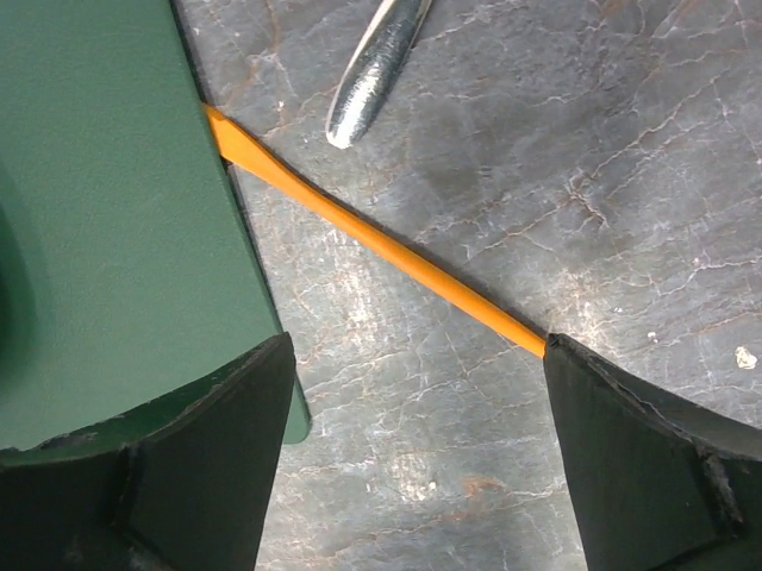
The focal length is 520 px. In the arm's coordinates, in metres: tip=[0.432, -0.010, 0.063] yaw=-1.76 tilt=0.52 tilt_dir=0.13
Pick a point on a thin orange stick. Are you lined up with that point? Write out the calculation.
Thin orange stick: pixel (242, 149)
Spot straight below the gripper: (442, 282)
Gap right in the picture ≈ -0.075 m
Gap up in the picture ≈ 0.048 m
Picture right, in the arm's axes = (cos(yaw), sin(yaw)) = (cos(-1.76), sin(-1.76)) = (-0.188, -0.982)
Picture up, in the arm's axes = (-sin(yaw), cos(yaw)) = (0.982, -0.188)
Move = gap right · picture right + gap up · picture up = -0.075 · (-0.188, -0.982) + 0.048 · (0.982, -0.188) = (0.061, 0.065) m
Goal = tip + move = (0.432, -0.010) + (0.061, 0.065) = (0.493, 0.055) m
Distance to move = √(0.061² + 0.065²) = 0.089 m
Lined up (within 0.02 m)? 0.089 ≥ 0.02, so no
